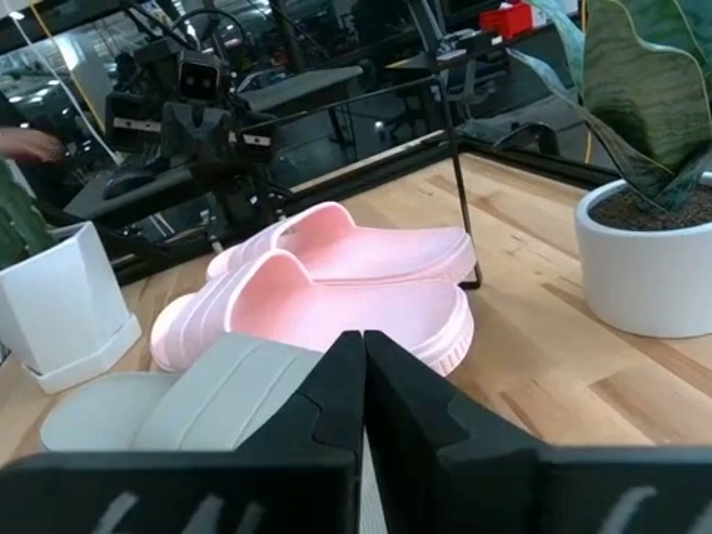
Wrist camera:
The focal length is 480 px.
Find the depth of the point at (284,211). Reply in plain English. From the viewpoint of this photo, the point at (284,211) is 73.2cm away.
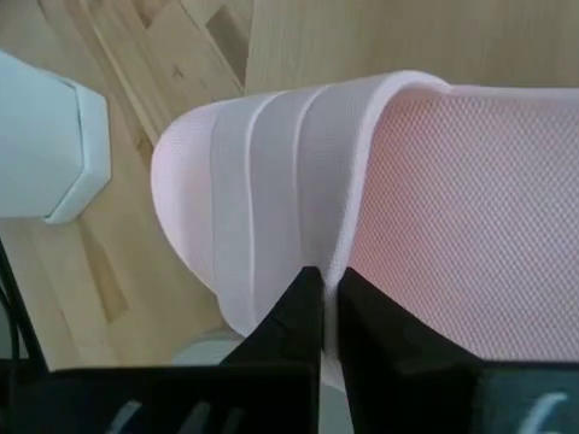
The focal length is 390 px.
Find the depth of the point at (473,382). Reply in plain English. From the viewpoint of this photo, the point at (473,382) is 3.7cm away.
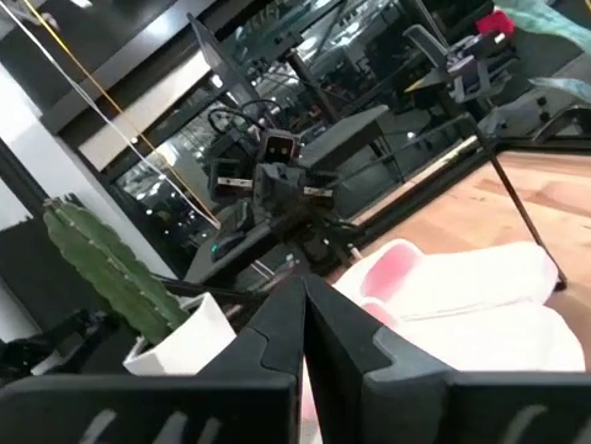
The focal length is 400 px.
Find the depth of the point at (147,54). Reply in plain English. From the viewpoint of this photo, the point at (147,54) is 334.2cm away.
